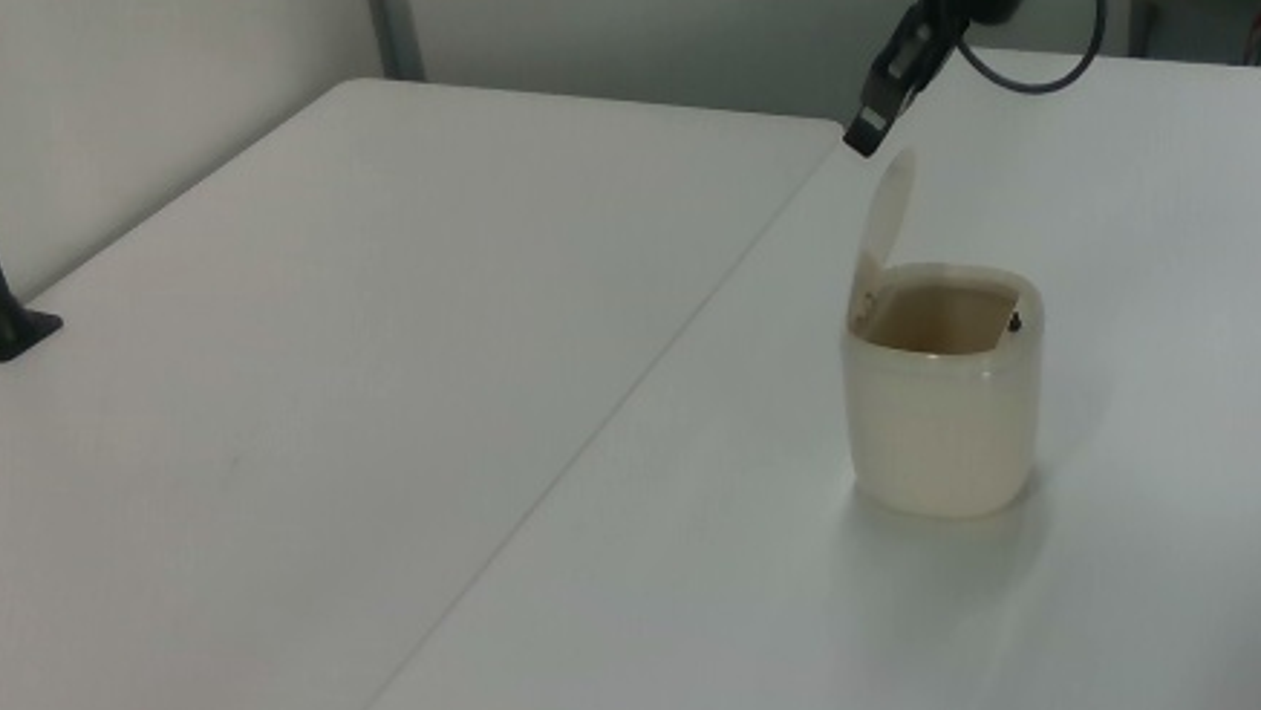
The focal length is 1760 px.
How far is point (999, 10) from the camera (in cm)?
102.9
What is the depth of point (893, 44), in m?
1.074
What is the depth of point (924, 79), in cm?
107.9
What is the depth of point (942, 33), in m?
1.037
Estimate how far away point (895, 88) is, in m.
1.045
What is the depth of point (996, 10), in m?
1.029
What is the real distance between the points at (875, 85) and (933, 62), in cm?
4.0
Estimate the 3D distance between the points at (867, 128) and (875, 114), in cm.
1.0
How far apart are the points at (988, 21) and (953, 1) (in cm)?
2.6
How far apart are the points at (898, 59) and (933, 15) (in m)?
0.032
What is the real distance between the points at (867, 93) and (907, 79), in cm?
4.8
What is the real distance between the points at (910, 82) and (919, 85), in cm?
5.0
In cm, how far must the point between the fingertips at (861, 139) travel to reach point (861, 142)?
1.5
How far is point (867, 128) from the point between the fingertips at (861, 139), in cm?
2.3
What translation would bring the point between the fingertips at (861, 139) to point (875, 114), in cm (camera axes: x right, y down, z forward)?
0.8, -1.1, -2.6
